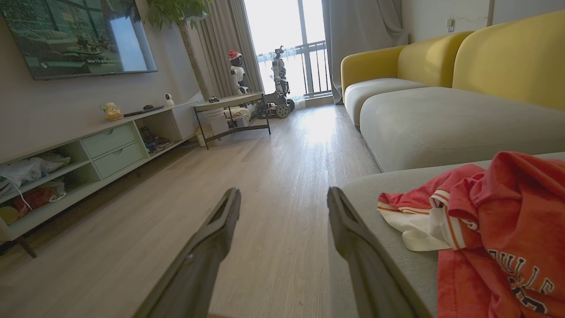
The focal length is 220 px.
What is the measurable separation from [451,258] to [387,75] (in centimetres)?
275.2

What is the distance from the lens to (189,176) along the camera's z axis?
5.690 ft

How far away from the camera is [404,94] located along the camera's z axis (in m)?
1.310

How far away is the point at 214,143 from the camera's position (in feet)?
8.171

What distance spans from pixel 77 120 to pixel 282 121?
7.009 feet

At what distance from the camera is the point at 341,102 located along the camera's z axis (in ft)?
11.295

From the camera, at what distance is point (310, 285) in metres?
0.652

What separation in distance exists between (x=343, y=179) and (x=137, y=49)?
2403 mm

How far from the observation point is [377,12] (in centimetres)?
300.6

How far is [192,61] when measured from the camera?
277.8 centimetres

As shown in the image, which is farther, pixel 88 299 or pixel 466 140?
pixel 88 299

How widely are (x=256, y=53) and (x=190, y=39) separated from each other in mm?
1138

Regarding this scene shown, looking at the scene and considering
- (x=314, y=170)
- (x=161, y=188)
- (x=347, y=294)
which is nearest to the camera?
(x=347, y=294)

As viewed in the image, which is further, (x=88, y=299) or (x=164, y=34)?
(x=164, y=34)

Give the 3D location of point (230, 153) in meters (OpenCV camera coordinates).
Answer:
(-0.484, -0.051, 2.086)

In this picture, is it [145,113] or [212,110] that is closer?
[145,113]

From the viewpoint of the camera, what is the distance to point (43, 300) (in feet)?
2.581

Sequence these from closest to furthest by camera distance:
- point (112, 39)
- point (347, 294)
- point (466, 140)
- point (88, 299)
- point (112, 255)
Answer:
point (347, 294)
point (466, 140)
point (88, 299)
point (112, 255)
point (112, 39)

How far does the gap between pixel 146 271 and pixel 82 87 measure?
5.615 feet

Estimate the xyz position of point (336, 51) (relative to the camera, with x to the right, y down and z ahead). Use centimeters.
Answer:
(83.2, -163.5, 330.7)

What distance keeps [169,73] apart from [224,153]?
139.5 cm

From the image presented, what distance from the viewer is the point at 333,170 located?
133.7 centimetres

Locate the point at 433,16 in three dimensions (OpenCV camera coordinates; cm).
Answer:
(154.4, -145.2, 216.5)
